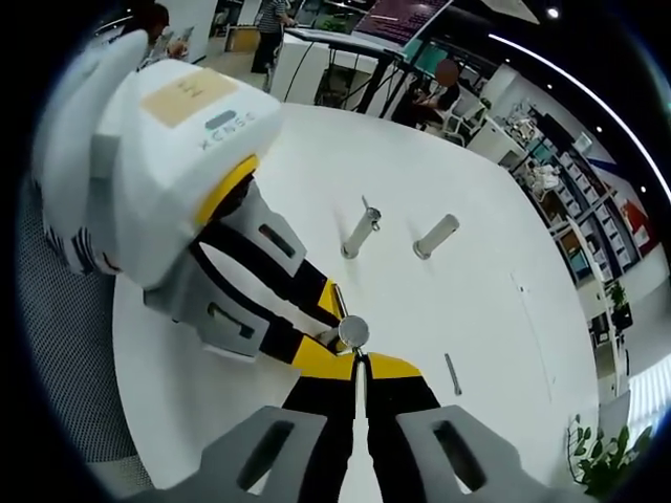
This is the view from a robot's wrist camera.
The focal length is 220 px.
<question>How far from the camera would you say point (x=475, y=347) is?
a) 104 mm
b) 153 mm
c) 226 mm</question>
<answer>c</answer>
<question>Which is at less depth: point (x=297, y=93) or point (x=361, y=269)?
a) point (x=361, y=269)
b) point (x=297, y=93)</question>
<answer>a</answer>
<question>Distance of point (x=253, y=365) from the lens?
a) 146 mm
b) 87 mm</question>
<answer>a</answer>
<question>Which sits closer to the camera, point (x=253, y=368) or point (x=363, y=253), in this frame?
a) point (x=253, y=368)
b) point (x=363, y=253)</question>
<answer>a</answer>
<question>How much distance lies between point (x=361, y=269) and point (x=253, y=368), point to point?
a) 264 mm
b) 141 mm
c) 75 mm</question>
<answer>b</answer>
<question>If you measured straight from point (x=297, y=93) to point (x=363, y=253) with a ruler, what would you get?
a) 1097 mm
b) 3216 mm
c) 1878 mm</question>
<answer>c</answer>
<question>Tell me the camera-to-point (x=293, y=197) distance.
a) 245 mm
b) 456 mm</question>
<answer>a</answer>
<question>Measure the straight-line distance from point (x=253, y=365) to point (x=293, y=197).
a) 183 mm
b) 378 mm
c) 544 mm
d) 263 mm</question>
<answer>a</answer>
